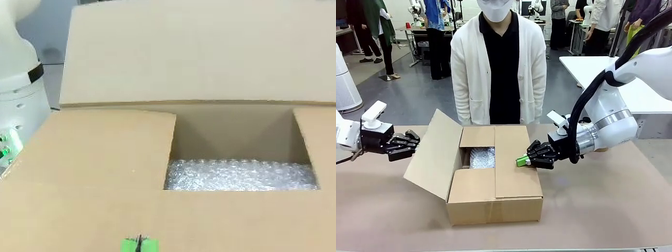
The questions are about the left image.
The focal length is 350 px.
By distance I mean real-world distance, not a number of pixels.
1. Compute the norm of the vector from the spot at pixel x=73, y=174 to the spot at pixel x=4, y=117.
~19.5 in
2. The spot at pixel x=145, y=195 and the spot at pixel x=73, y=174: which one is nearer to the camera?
The spot at pixel x=145, y=195
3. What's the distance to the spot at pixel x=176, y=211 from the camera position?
~7.6 in
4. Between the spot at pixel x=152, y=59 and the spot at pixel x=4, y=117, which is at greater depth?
The spot at pixel x=4, y=117
